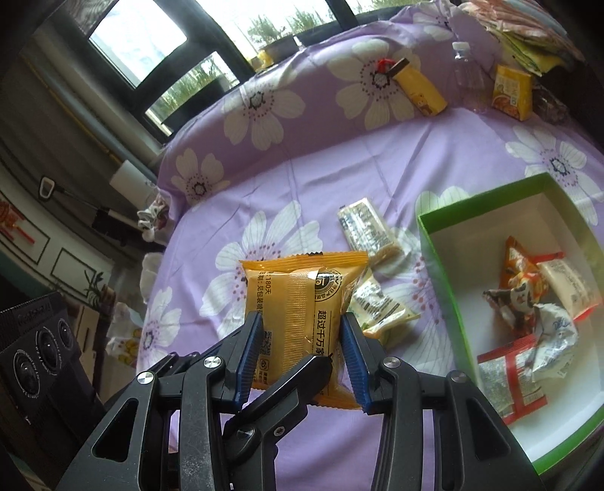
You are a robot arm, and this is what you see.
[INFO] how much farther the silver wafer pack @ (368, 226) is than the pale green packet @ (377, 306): 7.1 centimetres
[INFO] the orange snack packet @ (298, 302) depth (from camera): 11.8 centimetres
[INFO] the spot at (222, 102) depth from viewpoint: 53.4 centimetres
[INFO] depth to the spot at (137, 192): 98.2 centimetres
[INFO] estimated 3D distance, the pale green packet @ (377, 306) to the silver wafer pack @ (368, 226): 11.8 centimetres
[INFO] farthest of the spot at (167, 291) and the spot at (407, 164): the spot at (167, 291)
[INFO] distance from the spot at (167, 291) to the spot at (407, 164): 56.8 centimetres
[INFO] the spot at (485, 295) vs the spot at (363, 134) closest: the spot at (485, 295)
